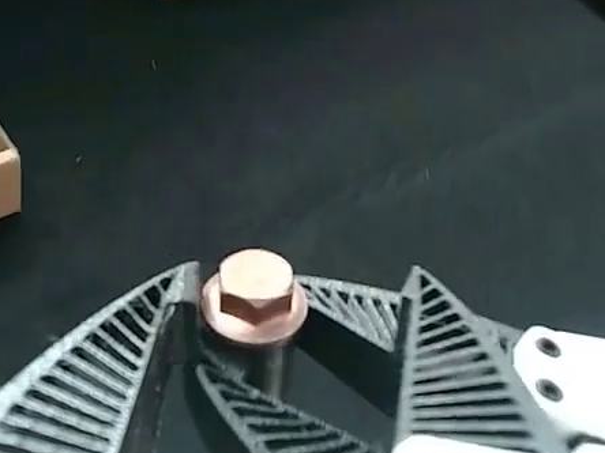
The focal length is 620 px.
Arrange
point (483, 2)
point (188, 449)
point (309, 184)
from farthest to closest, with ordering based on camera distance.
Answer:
point (483, 2), point (309, 184), point (188, 449)

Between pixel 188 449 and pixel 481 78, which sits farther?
pixel 481 78

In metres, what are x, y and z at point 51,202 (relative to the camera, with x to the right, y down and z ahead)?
(-0.116, -0.011, 0.278)

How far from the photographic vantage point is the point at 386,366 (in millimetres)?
121

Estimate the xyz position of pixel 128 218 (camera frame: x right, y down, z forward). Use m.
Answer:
(-0.083, -0.004, 0.291)

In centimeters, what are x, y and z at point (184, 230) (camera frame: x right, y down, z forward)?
(-5.8, 0.2, 30.0)

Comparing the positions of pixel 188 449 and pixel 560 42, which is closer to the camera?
pixel 188 449

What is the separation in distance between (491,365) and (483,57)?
441mm

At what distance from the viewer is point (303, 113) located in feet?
1.24

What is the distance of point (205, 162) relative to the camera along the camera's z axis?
327 millimetres

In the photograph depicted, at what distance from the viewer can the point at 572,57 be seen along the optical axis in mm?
538

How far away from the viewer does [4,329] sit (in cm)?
24.4

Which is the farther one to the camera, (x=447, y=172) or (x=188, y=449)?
(x=447, y=172)

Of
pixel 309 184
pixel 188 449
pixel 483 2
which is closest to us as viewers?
pixel 188 449

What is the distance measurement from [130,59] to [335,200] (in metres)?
0.14

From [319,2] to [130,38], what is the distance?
0.16 m

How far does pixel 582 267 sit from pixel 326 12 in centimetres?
24.1

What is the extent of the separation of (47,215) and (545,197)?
31.3 cm

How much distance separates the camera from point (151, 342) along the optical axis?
10.0 cm

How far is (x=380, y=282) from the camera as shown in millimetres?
334

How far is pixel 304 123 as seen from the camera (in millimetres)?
374

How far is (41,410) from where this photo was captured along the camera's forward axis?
8.2 cm

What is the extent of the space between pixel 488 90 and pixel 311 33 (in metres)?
0.14
